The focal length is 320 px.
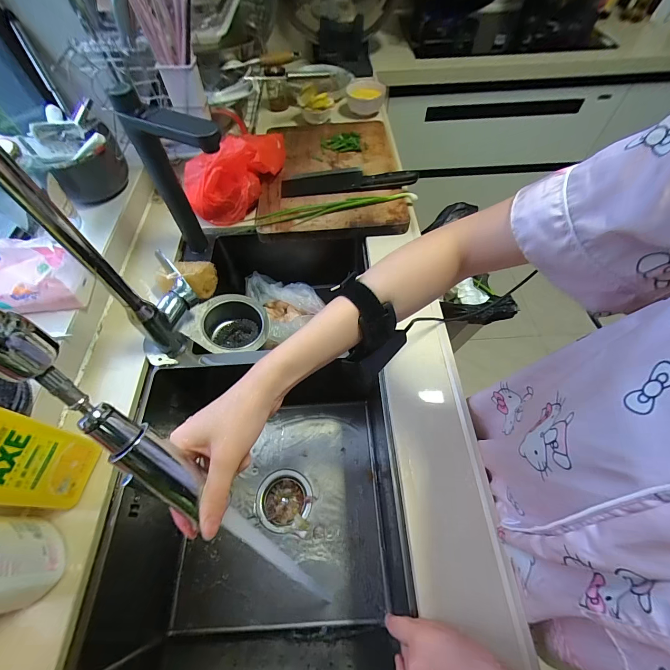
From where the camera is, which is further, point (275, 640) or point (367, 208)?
point (367, 208)

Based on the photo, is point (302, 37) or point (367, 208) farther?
point (302, 37)

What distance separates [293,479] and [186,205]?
0.568m

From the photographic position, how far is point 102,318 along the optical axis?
564mm

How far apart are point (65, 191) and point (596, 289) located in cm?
79.9

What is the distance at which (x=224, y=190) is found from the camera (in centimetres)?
65.4

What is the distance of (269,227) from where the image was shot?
2.085ft

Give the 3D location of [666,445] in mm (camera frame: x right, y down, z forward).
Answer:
(178, 59, 170)

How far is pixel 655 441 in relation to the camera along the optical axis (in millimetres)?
174

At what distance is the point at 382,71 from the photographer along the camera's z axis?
110.0 cm

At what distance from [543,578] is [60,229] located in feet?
1.877

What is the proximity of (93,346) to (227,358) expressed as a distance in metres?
0.228

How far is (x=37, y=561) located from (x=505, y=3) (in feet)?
8.108

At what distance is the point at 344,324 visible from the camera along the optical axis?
27.6cm

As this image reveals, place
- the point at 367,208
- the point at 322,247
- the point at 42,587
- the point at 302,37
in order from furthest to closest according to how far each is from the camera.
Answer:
the point at 302,37 → the point at 322,247 → the point at 367,208 → the point at 42,587

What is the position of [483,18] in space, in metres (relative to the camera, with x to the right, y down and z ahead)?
(0.685, -1.459, 1.462)

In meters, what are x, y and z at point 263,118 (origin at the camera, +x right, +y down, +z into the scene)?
(-0.204, -0.620, 0.908)

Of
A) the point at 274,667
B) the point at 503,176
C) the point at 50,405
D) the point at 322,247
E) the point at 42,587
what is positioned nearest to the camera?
the point at 42,587

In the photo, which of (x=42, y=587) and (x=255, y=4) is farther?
(x=255, y=4)

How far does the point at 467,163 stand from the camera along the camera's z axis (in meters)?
1.461

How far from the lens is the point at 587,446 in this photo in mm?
212

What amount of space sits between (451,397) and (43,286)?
626 mm

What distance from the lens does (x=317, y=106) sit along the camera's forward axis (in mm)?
857
